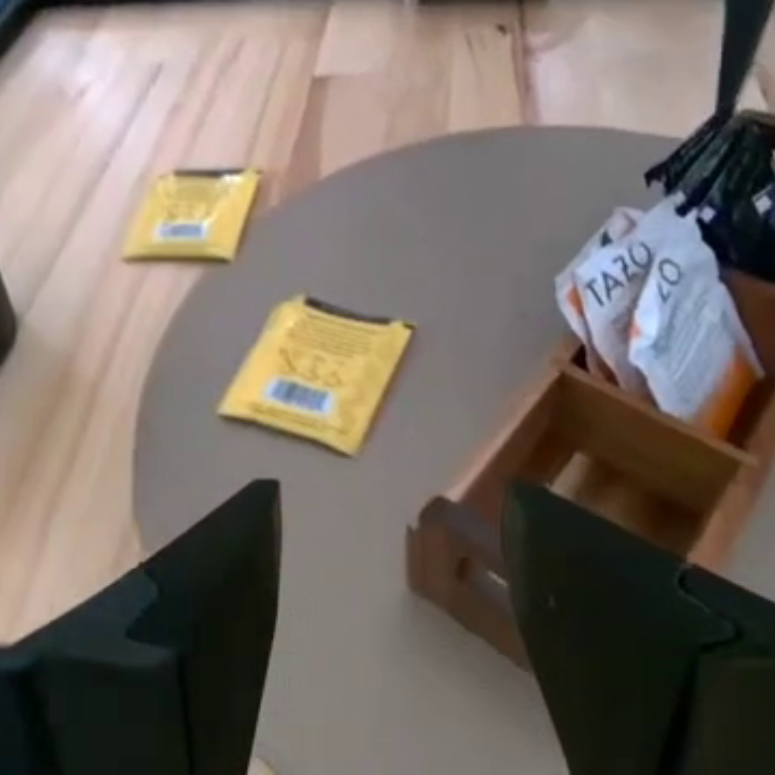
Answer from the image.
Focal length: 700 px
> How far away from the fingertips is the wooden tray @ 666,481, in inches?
6.8 inches
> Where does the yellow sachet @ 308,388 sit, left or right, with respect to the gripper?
Left
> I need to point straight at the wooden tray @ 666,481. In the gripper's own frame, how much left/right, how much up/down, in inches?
Right: 4.2 inches; down: 2.2 inches
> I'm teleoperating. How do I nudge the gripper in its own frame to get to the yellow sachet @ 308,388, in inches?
Left: 0.8 inches; down: 1.8 inches; forward: 7.5 inches
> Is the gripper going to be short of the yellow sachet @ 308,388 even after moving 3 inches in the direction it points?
Yes
